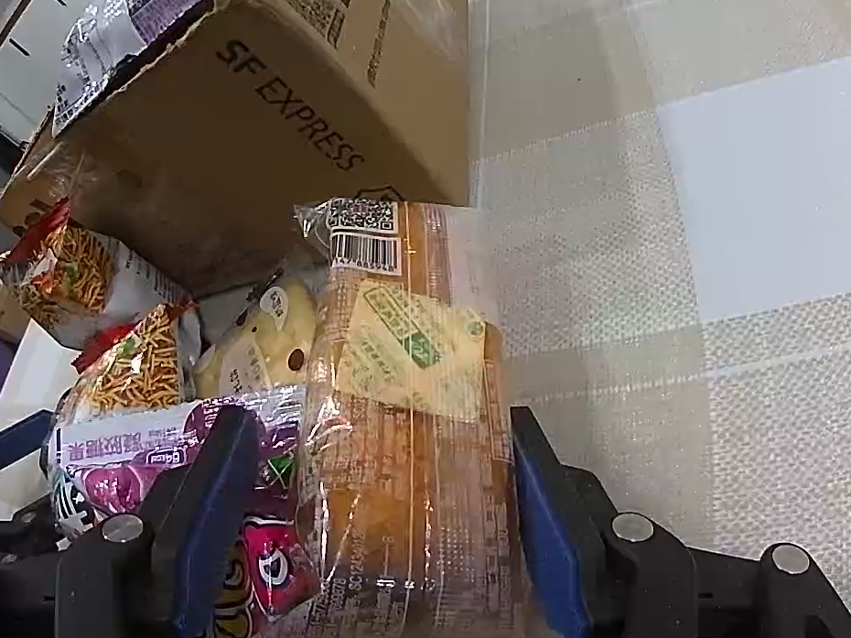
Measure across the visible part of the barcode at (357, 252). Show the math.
Real span ~ 1.6 cm
Edge pixels: (332, 249), (400, 257)
Span in the image = sqrt((400 - 332)**2 + (257 - 249)**2) = 68 px
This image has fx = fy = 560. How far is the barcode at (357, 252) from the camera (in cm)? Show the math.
Distance = focal length * real span / span in the image = 560 * 1.6 / 68 = 13.2 cm
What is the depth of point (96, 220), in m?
0.219
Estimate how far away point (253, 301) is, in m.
0.219
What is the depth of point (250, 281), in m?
0.244
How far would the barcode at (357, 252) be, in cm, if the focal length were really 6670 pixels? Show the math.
Distance = focal length * real span / span in the image = 6670 * 1.6 / 68 = 156.9 cm
